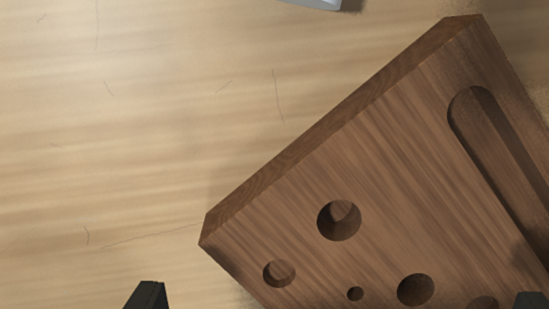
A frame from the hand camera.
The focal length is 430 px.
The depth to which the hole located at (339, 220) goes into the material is 0.018 metres.
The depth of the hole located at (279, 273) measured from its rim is 0.006 metres.
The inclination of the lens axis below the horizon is 75 deg.
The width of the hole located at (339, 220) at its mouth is 0.018 metres.
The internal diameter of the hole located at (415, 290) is 0.017 metres.
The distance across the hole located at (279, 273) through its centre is 0.013 metres.
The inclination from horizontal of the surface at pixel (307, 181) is 0 deg.
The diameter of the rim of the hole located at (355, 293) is 0.008 metres.
